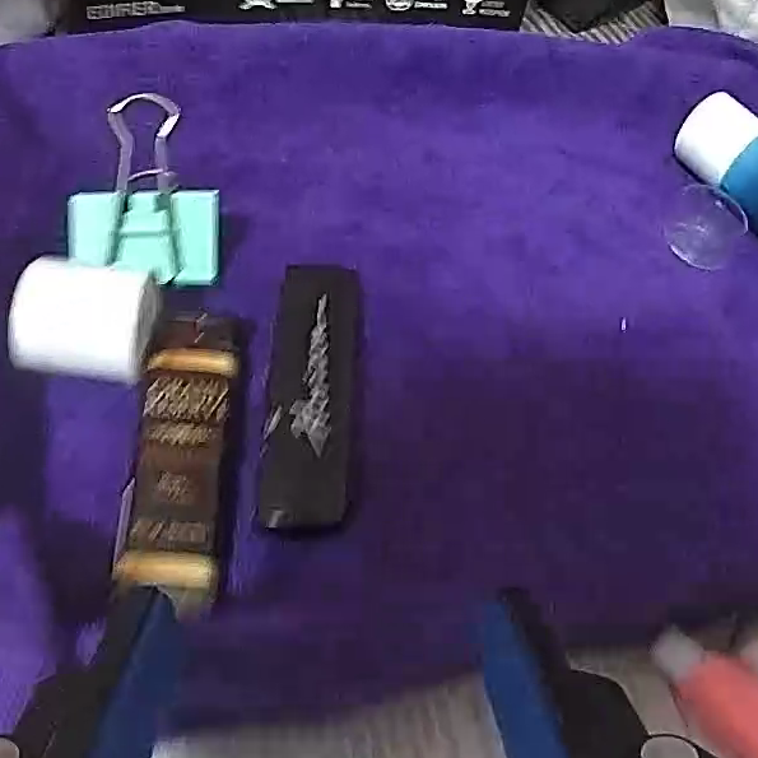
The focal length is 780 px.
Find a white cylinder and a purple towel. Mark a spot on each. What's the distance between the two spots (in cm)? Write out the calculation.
White cylinder: at (82, 320), depth ~ 17.9 cm
Purple towel: at (470, 314), depth ~ 22.6 cm
Gap in the image plane ~ 10.1 cm
Depth gap = 22.6 - 17.9 = 4.7 cm
Straight-line distance = sqrt(gap in the image plane**2 + depth gap**2) = sqrt(10.1**2 + 4.7**2) = 11.1 cm
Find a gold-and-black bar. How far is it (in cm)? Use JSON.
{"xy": [180, 466], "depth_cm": 17.7}
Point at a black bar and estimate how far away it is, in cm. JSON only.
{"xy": [311, 403], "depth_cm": 18.9}
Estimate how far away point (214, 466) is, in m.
0.178
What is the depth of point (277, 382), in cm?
19.2
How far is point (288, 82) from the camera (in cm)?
25.6
